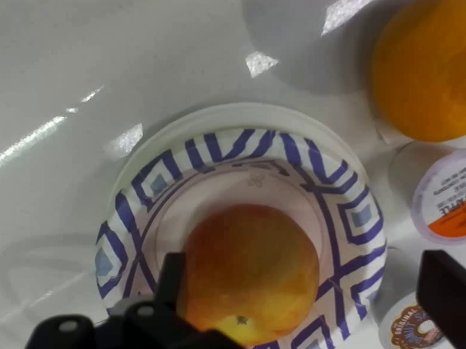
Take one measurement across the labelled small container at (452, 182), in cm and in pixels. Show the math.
True size ≈ 4.8 cm
Opposite edges: (446, 244), (455, 148)
Apparent size = sqrt((455 - 446)^2 + (244 - 148)^2) = 96 px
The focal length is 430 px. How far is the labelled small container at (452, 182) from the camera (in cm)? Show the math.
Distance from the camera = focal length * true size / apparent size = 430 * 4.8 / 96 = 21.5 cm
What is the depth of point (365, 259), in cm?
23.3
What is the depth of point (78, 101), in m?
0.217
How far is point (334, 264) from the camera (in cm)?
25.3
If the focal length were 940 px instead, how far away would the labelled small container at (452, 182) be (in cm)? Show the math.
Distance from the camera = focal length * true size / apparent size = 940 * 4.8 / 96 = 47.0 cm
